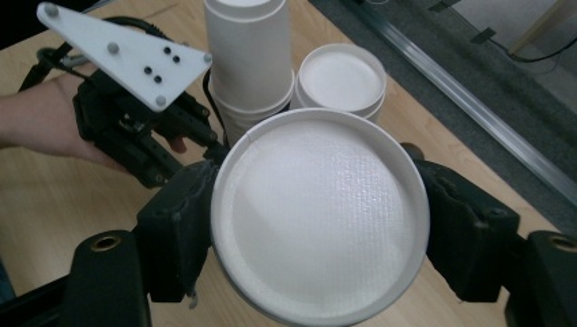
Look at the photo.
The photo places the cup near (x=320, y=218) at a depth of 0.083 m.
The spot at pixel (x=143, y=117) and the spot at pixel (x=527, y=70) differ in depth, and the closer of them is the spot at pixel (x=143, y=117).
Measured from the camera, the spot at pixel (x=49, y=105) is 0.230 m away.
